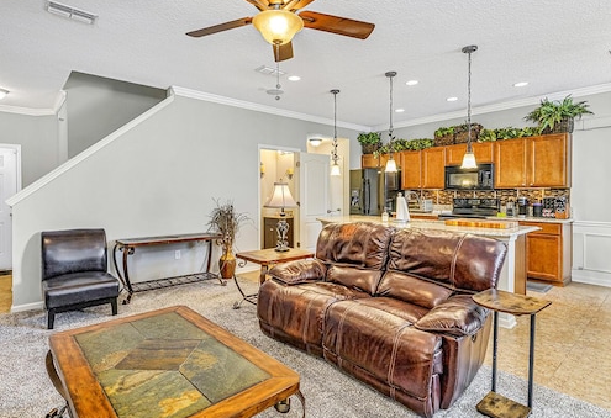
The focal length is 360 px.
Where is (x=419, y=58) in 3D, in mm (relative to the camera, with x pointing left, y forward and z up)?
(-1209, 3870, 1613)

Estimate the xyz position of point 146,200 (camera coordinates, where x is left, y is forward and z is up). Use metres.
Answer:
(2.15, 4.79, 0.12)

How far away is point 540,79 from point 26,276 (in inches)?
258

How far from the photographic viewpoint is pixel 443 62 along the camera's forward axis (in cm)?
399

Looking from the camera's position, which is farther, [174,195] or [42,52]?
[174,195]

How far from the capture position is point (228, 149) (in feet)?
18.3

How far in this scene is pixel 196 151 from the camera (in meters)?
5.23

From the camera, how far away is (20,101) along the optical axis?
5462mm

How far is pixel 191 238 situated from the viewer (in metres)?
4.69

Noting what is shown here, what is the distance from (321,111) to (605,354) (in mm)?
4924

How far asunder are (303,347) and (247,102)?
13.3 ft

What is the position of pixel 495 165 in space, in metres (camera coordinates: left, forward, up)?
(-3.04, 5.85, 0.70)

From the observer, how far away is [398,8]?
280cm

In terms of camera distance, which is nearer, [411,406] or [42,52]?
[411,406]

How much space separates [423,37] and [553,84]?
8.80ft

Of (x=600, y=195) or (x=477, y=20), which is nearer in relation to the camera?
(x=477, y=20)

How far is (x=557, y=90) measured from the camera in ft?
17.0

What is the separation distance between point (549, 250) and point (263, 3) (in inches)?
198

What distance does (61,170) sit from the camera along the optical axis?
4127mm

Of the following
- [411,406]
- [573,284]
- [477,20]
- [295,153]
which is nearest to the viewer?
[411,406]

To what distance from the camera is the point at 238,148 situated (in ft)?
18.6

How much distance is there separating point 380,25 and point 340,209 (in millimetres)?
4696

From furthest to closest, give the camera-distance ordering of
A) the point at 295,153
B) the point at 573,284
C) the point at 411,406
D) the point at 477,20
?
the point at 295,153
the point at 573,284
the point at 477,20
the point at 411,406
